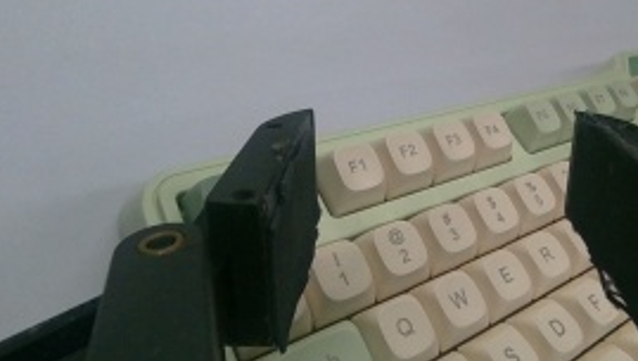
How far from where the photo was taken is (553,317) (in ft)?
0.462

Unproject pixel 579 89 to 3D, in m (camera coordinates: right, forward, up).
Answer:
(0.111, 0.203, 0.038)

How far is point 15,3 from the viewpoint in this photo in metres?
0.214

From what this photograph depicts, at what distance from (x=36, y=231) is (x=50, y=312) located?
0.025 m

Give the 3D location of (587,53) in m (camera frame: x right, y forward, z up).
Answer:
(0.171, 0.304, 0.081)

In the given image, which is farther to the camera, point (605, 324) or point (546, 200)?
point (546, 200)

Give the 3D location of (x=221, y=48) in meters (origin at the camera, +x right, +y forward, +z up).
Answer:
(-0.041, 0.226, 0.057)

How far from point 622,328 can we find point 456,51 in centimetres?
16.8

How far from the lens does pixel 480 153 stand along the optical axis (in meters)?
0.171

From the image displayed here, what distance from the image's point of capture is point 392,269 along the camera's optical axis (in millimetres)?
135

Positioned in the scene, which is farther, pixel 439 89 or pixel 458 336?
pixel 439 89

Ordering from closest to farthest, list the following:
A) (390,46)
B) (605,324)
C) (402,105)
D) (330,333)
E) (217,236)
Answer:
(217,236), (330,333), (605,324), (402,105), (390,46)

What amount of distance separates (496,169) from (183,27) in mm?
146

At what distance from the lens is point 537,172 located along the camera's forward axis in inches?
6.73

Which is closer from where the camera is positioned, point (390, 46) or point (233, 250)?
point (233, 250)

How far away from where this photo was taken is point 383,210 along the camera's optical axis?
0.152 metres

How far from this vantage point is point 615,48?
0.318 meters

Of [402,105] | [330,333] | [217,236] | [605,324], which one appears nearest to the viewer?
[217,236]

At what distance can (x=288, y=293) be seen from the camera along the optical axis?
0.084 meters

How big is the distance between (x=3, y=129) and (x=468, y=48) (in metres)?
0.213

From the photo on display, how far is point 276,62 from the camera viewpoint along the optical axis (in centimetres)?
22.9

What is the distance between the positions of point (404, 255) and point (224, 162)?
5.5cm

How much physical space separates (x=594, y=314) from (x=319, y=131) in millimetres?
120
